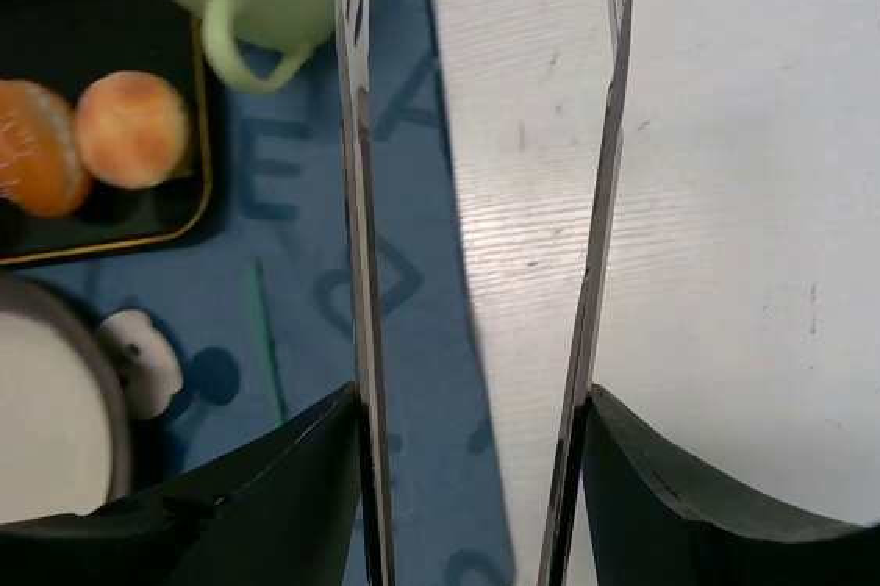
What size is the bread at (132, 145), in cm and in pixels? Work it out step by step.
True span ~ 6.3 cm
Edge pixels: (132, 72), (132, 188)
Apparent span = 188 - 72 = 116 px
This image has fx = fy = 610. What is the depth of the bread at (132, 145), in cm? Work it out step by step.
Distance from the camera = focal length * true span / apparent span = 610 * 6.3 / 116 = 33.1 cm
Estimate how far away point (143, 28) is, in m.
0.367
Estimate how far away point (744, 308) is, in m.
0.307
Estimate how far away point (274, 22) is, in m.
0.300
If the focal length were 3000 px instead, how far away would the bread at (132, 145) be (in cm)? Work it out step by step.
Distance from the camera = focal length * true span / apparent span = 3000 * 6.3 / 116 = 162.9 cm
